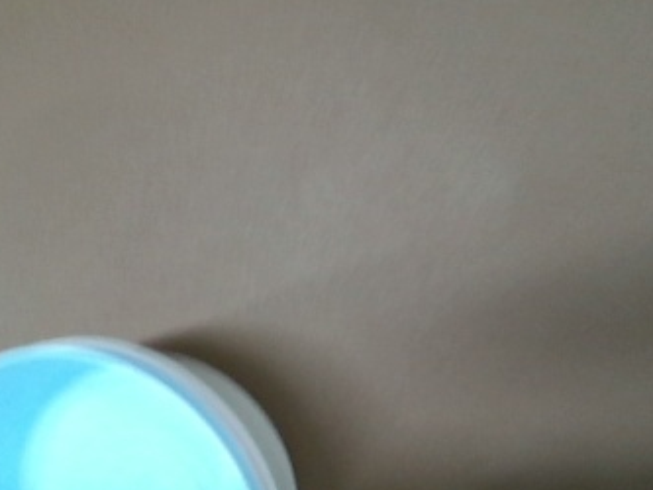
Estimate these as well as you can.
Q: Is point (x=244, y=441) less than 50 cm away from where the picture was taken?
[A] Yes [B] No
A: A
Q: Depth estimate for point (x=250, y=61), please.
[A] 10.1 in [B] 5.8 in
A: A
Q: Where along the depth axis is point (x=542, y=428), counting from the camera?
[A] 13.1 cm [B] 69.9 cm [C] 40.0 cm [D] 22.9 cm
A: D
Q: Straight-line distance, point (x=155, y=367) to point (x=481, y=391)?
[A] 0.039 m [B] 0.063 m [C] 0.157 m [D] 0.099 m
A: D
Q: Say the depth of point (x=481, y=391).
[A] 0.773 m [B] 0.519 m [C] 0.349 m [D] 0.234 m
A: D
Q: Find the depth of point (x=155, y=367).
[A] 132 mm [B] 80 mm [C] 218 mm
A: C
